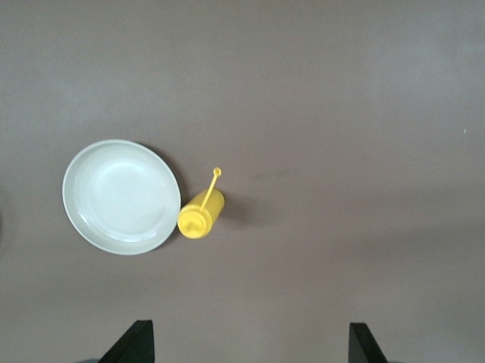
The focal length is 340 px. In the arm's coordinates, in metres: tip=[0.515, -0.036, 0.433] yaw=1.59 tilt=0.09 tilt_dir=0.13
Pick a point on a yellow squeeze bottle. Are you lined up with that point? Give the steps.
Yellow squeeze bottle: at (198, 216)
Spot straight below the gripper: (265, 192)
Gap right in the picture ≈ -0.087 m
Gap up in the picture ≈ -0.007 m
Picture right, in the arm's axes = (cos(yaw), sin(yaw)) = (cos(1.59), sin(1.59)) = (-0.019, 1.000)
Picture up, in the arm's axes = (-sin(yaw), cos(yaw)) = (-1.000, -0.019)
Move = gap right · picture right + gap up · picture up = -0.087 · (-0.019, 1.000) + (-0.007) · (-1.000, -0.019) = (0.009, -0.087) m
Goal = tip + move = (0.515, -0.036) + (0.009, -0.087) = (0.524, -0.123) m
Distance to move = √(0.009² + (-0.087)²) = 0.087 m
Lined up (within 0.02 m)? 0.087 ≥ 0.02, so no
